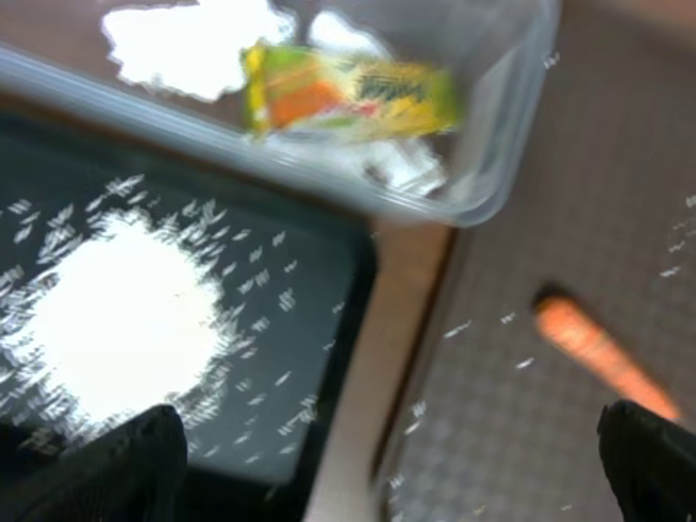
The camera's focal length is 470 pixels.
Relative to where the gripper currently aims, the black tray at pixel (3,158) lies 225 mm left and 7 mm up.
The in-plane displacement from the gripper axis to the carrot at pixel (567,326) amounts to 119 mm right and 106 mm down.
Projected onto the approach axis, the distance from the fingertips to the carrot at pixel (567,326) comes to 194 mm.
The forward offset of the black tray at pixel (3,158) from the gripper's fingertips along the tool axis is 198 mm.
